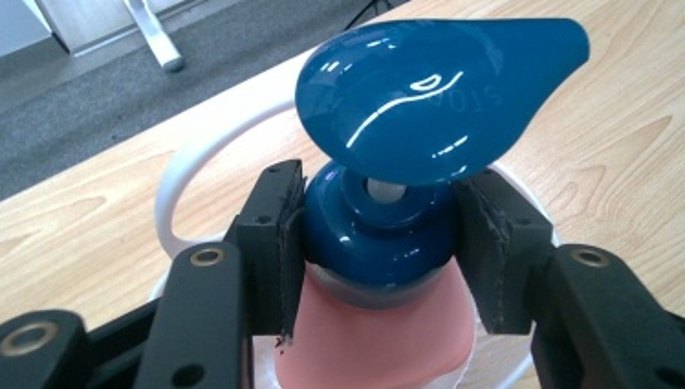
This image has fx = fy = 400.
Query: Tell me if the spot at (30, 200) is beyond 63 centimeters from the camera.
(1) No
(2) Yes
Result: (1) No
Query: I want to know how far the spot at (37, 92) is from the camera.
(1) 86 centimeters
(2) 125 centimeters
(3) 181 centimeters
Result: (2) 125 centimeters
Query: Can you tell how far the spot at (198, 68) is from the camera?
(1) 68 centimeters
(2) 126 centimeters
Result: (2) 126 centimeters
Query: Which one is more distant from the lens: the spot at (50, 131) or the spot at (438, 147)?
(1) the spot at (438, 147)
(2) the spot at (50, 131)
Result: (2) the spot at (50, 131)
